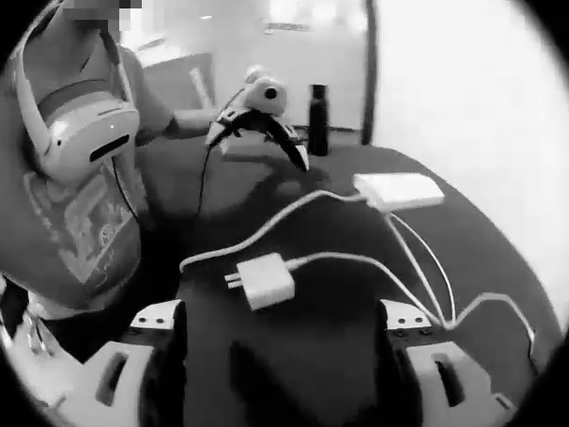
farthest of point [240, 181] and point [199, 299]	point [240, 181]
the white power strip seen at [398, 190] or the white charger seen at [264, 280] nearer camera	the white charger
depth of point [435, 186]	36cm
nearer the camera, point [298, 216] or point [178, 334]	point [178, 334]
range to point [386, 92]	71cm
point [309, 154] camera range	58cm
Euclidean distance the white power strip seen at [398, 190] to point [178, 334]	39cm
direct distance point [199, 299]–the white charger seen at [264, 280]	7cm
